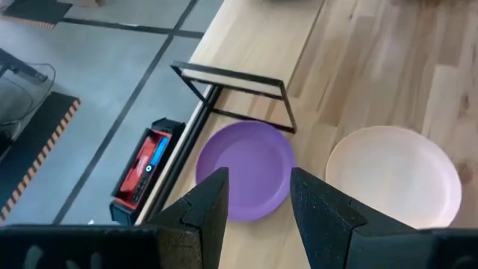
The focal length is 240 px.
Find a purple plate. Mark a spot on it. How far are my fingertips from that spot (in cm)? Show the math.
Where the fingertips would meet: pixel (263, 178), depth ≈ 11.0 cm
Purple plate: pixel (248, 148), depth ≈ 49.7 cm
Forward = object depth − fingertip depth = 49.7 − 11.0 = 38.7 cm
Right of the fingertips ≈ 0.6 cm
Down from the fingertips ≈ 0.5 cm
Distance = √(forward² + right² + down²) = √(38.7² + 0.6² + 0.5²) = 38.7 cm
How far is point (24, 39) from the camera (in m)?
3.00
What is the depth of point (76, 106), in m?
2.14
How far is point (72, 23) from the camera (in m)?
2.84
